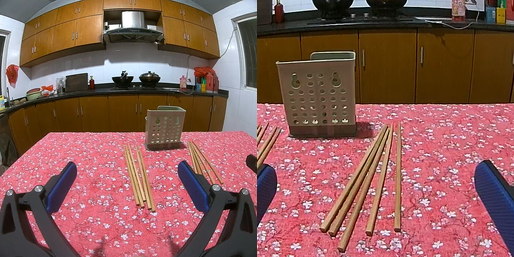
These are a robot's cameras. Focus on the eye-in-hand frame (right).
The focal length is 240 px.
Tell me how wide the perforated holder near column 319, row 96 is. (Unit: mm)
Approx. 129 millimeters

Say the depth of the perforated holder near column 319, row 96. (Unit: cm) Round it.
Approx. 40 centimeters

